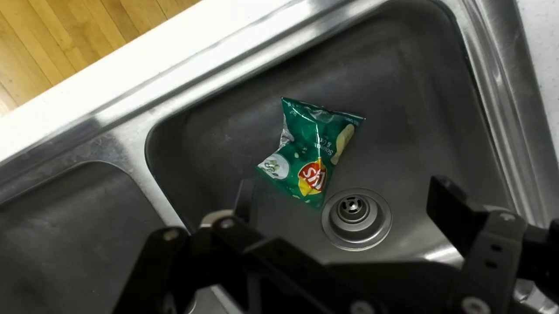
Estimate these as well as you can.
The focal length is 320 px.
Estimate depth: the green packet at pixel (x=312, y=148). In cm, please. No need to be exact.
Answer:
about 42 centimeters
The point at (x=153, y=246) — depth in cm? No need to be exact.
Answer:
about 10 centimeters
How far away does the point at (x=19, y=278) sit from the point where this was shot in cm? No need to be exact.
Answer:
about 57 centimeters
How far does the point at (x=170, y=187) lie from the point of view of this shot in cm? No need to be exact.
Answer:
about 39 centimeters
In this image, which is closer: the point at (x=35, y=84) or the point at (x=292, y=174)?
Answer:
the point at (x=292, y=174)
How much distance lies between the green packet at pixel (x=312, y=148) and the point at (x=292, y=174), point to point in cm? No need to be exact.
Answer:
about 4 centimeters
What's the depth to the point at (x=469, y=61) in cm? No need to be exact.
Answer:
about 31 centimeters
